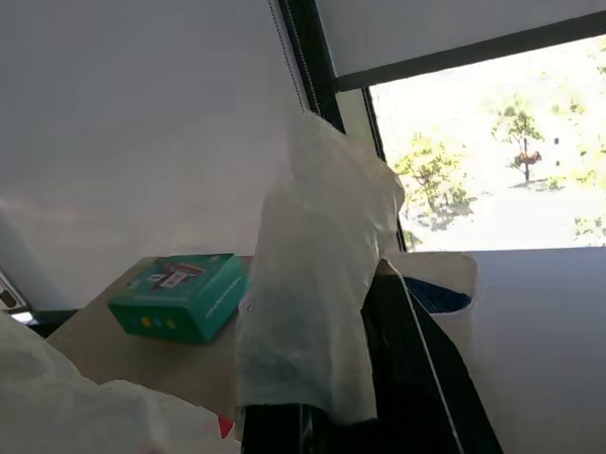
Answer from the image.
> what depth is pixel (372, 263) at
74 millimetres
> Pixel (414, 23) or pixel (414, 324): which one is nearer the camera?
pixel (414, 324)
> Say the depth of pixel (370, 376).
63 millimetres
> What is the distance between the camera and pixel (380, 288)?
73 millimetres
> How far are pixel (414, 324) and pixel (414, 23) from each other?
687 millimetres
